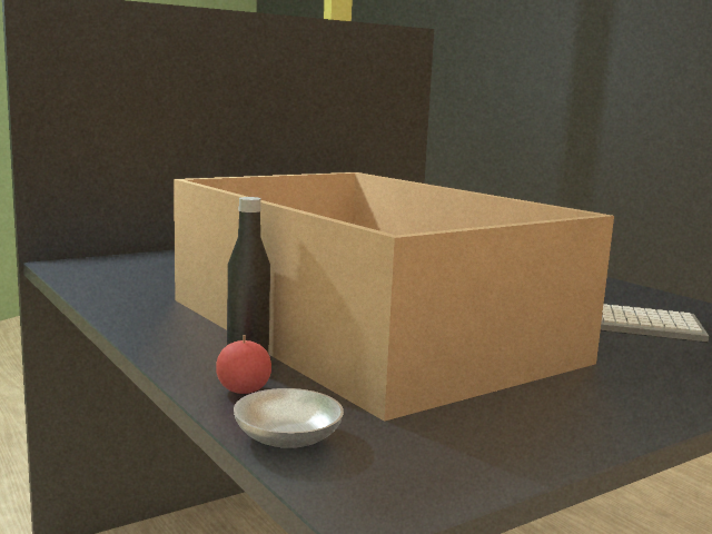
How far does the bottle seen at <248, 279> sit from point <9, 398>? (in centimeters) ~191.7 centimetres
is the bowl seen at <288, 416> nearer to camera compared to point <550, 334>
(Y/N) Y
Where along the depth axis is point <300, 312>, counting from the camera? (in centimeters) ~102.3 centimetres
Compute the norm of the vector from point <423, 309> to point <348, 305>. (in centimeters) ~9.4 centimetres
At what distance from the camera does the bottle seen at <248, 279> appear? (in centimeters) ~102.9 centimetres
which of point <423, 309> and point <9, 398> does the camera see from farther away point <9, 398>
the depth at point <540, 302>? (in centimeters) ~102.9 centimetres
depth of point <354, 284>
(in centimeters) ~91.9 centimetres
